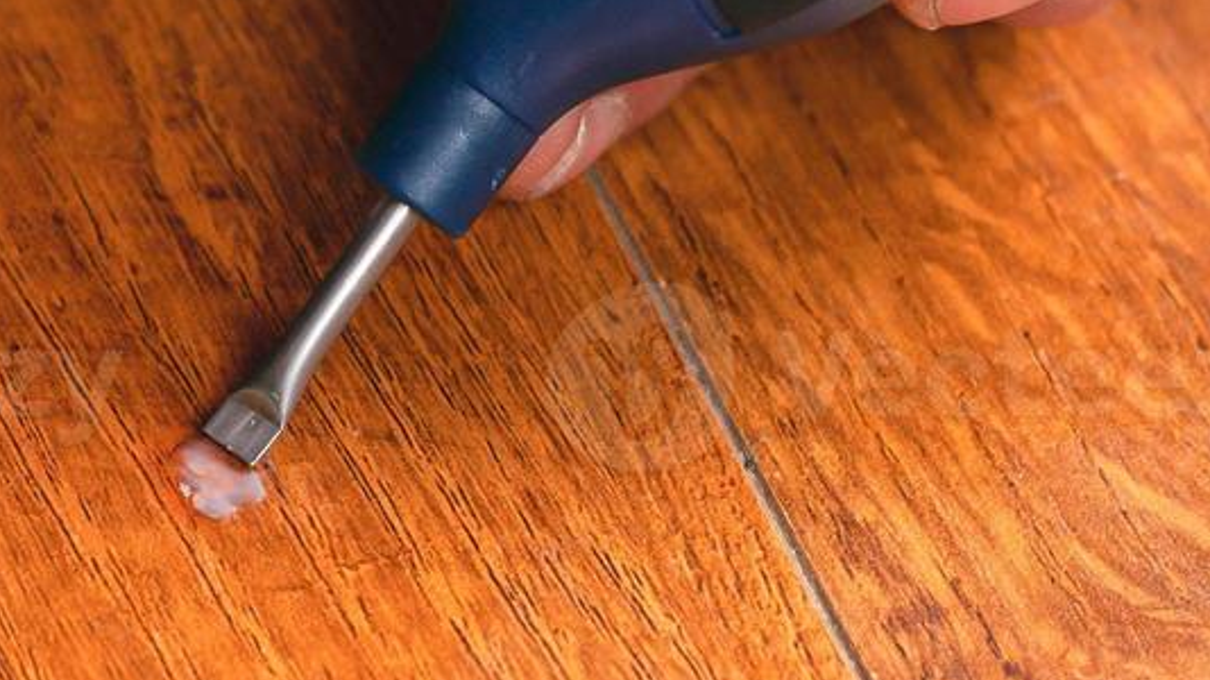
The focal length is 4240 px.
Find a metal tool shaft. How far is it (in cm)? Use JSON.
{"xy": [309, 338], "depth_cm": 28.2}
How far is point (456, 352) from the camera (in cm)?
29.1
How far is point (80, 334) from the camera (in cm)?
28.8
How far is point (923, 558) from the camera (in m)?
0.284
